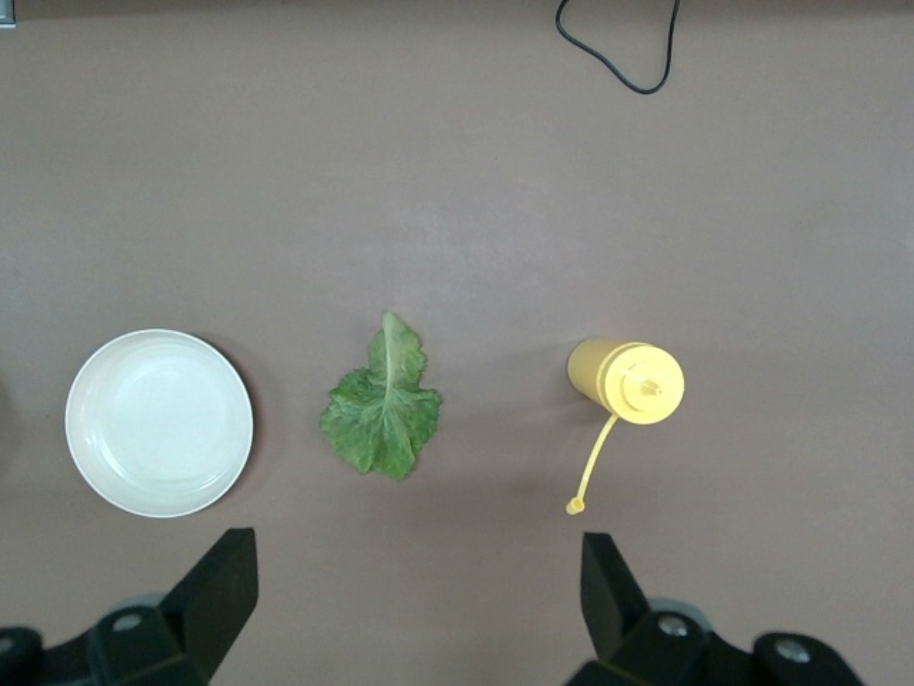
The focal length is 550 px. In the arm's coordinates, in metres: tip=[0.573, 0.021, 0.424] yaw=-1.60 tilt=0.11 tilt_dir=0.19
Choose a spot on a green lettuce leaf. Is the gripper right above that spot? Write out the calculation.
Green lettuce leaf: pixel (383, 408)
Where the gripper would land: (456, 397)
Offset right in the picture: about -0.078 m
Offset up in the picture: about -0.009 m
Picture right, in the arm's axes = (cos(yaw), sin(yaw)) = (cos(-1.60), sin(-1.60)) = (-0.029, -1.000)
Picture up, in the arm's axes = (-sin(yaw), cos(yaw)) = (1.000, -0.029)
Move = offset right * picture right + offset up * picture up = -0.078 * (-0.029, -1.000) + (-0.009) * (1.000, -0.029) = (-0.007, 0.078) m
New position = tip + move = (0.573, 0.021) + (-0.007, 0.078) = (0.566, 0.099) m
Length of the move = sqrt((-0.007)^2 + 0.078^2) = 0.078 m
Lined up (within 0.02 m)? 0.078 >= 0.02, so no
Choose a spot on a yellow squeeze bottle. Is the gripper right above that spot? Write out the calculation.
Yellow squeeze bottle: pixel (627, 383)
Where the gripper would land: (456, 397)
Offset right in the picture: about 0.133 m
Offset up in the picture: about 0.026 m
Picture right, in the arm's axes = (cos(yaw), sin(yaw)) = (cos(-1.60), sin(-1.60)) = (-0.029, -1.000)
Picture up, in the arm's axes = (-sin(yaw), cos(yaw)) = (1.000, -0.029)
Move = offset right * picture right + offset up * picture up = 0.133 * (-0.029, -1.000) + 0.026 * (1.000, -0.029) = (0.022, -0.134) m
New position = tip + move = (0.573, 0.021) + (0.022, -0.134) = (0.595, -0.113) m
Length of the move = sqrt(0.022^2 + (-0.134)^2) = 0.136 m
Lined up (within 0.02 m)? 0.136 >= 0.02, so no
